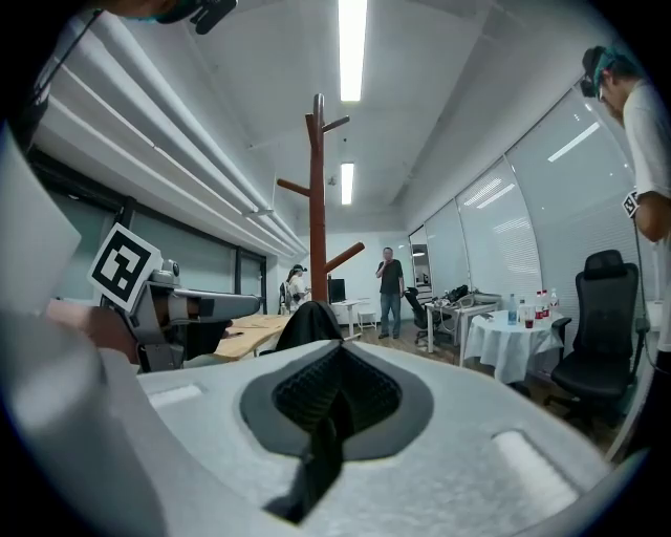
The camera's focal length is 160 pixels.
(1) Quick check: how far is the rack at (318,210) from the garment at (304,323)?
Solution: 23 cm
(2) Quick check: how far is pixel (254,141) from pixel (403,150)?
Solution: 266 cm
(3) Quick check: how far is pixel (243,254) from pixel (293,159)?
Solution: 197 cm
